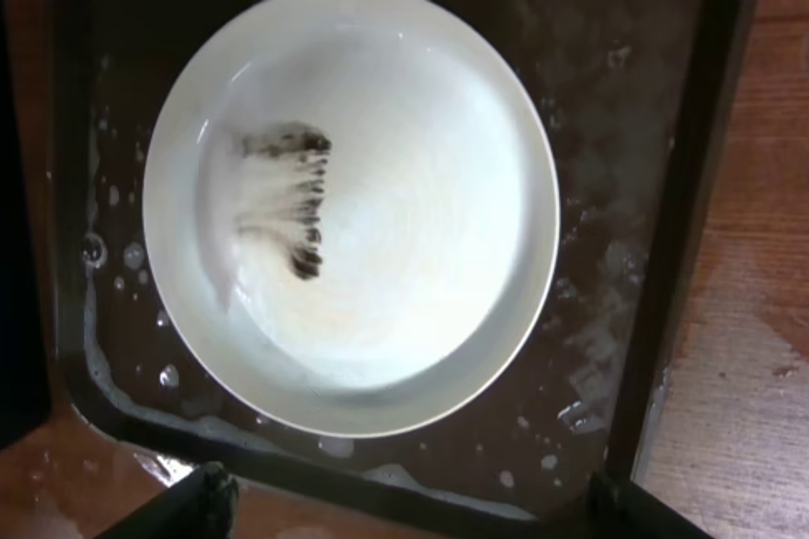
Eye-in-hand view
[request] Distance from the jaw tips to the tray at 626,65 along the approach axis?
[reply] Around 15.2 cm
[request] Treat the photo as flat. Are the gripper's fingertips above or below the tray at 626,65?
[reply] Below
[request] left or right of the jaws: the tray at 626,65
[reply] Right
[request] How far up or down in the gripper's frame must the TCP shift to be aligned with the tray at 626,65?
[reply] Up: 6.7 cm
